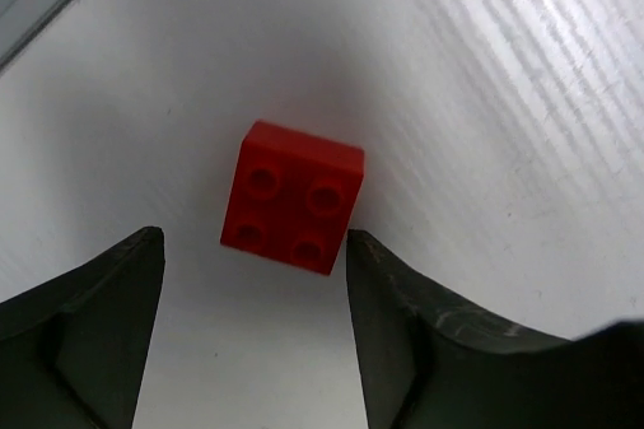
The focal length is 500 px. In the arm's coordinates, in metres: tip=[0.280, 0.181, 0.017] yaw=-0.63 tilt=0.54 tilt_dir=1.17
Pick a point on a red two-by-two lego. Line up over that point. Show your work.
Red two-by-two lego: at (293, 196)
Where the gripper would land: (256, 229)
Error right in the picture ≈ 0.013 m
Error up in the picture ≈ 0.021 m
Picture right, in the arm's axes = (cos(yaw), sin(yaw)) = (cos(-0.63), sin(-0.63)) = (0.808, -0.589)
Picture up, in the arm's axes = (-sin(yaw), cos(yaw)) = (0.589, 0.808)
Move = error right × picture right + error up × picture up = 0.013 × (0.808, -0.589) + 0.021 × (0.589, 0.808) = (0.023, 0.009) m
Goal = tip + move = (0.280, 0.181) + (0.023, 0.009) = (0.303, 0.190) m
Distance to move = √(0.023² + 0.009²) = 0.025 m
Lined up already (within 0.02 m)? 0.025 ≥ 0.02, so no
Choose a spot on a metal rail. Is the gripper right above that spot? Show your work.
Metal rail: at (13, 3)
Where the gripper would land: (256, 229)
Error right in the picture ≈ -0.072 m
Error up in the picture ≈ 0.067 m
Picture right, in the arm's axes = (cos(yaw), sin(yaw)) = (cos(-0.63), sin(-0.63)) = (0.808, -0.589)
Picture up, in the arm's axes = (-sin(yaw), cos(yaw)) = (0.589, 0.808)
Move = error right × picture right + error up × picture up = -0.072 × (0.808, -0.589) + 0.067 × (0.589, 0.808) = (-0.019, 0.097) m
Goal = tip + move = (0.280, 0.181) + (-0.019, 0.097) = (0.261, 0.278) m
Distance to move = √((-0.019)² + 0.097²) = 0.099 m
Lined up (within 0.02 m)? 0.099 ≥ 0.02, so no
